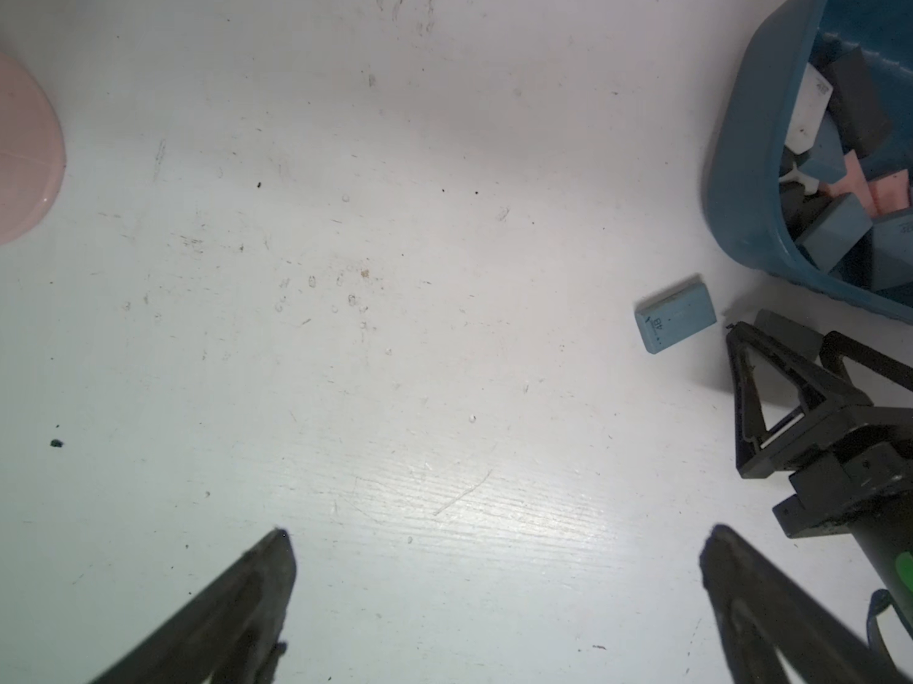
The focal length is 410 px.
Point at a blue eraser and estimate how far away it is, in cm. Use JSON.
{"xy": [682, 314], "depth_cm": 24.6}
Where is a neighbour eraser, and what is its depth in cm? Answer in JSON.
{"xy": [813, 97], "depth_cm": 22.5}
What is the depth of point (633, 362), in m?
0.254
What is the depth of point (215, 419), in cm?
21.9
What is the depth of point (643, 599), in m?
0.274
